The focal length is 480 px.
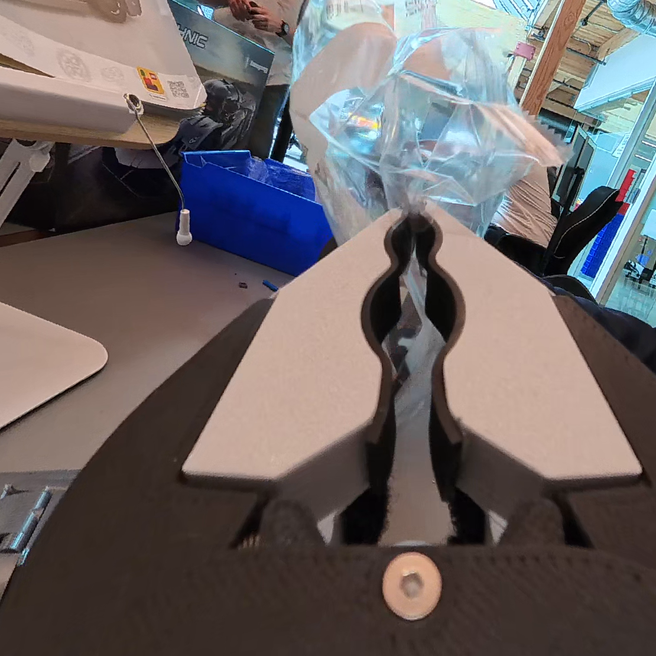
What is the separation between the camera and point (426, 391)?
180mm

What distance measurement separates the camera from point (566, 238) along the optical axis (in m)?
1.916

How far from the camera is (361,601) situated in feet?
0.174

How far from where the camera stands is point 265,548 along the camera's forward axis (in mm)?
60

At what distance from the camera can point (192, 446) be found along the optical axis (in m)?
0.075

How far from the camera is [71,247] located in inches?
20.36

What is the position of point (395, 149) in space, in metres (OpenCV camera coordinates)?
(0.019, -0.050, 0.125)

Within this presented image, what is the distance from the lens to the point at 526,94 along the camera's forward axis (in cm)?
362.5

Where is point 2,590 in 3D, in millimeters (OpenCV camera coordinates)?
(-92, 74, 175)

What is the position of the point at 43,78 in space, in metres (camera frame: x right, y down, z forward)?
(-0.133, -0.122, 0.241)

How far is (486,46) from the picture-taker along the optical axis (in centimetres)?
11.6

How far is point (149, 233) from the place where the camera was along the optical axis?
0.612m

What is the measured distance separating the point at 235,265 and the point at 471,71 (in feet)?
1.659
